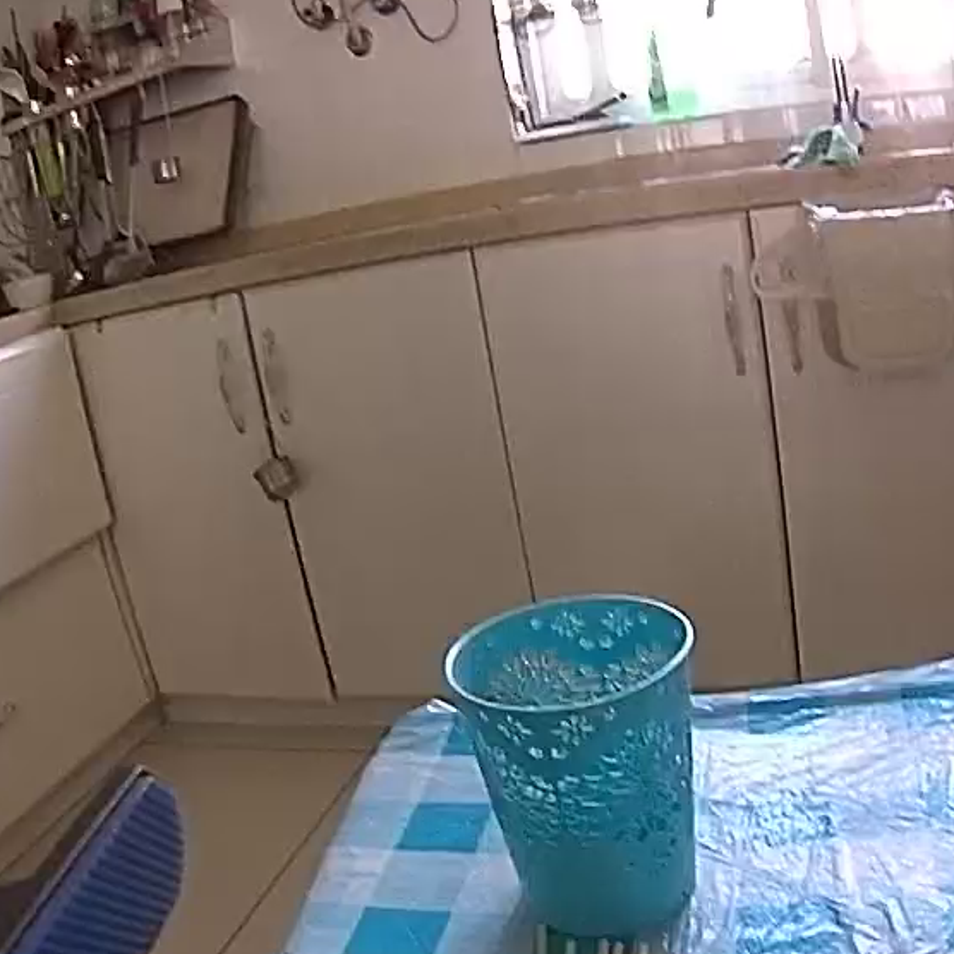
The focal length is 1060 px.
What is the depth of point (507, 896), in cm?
58.6
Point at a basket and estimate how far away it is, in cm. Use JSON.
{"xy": [616, 776], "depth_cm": 50.4}
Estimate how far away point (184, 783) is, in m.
1.56
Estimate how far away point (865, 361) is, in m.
1.20
